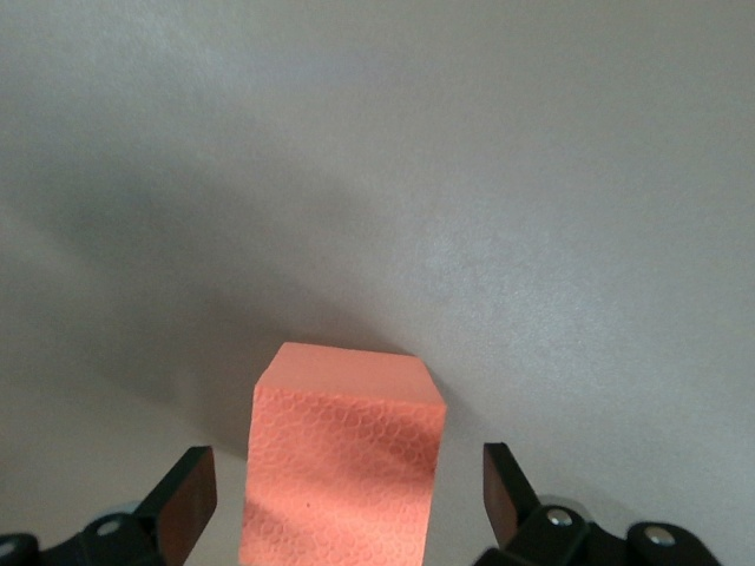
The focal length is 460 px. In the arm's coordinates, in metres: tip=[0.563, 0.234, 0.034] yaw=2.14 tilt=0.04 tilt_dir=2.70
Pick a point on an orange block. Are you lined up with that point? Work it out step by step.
Orange block: pixel (342, 454)
Spot straight below the gripper: (350, 450)
Offset right in the picture ≈ -0.002 m
Offset up in the picture ≈ 0.010 m
Picture right, in the arm's axes = (cos(yaw), sin(yaw)) = (cos(2.14), sin(2.14)) = (-0.539, 0.842)
Picture up, in the arm's axes = (-sin(yaw), cos(yaw)) = (-0.842, -0.539)
Move = offset right * picture right + offset up * picture up = -0.002 * (-0.539, 0.842) + 0.010 * (-0.842, -0.539) = (-0.007, -0.007) m
Goal = tip + move = (0.563, 0.234) + (-0.007, -0.007) = (0.556, 0.227) m
Length of the move = sqrt((-0.007)^2 + (-0.007)^2) = 0.010 m
Lined up (within 0.02 m)? 0.010 < 0.02, so yes
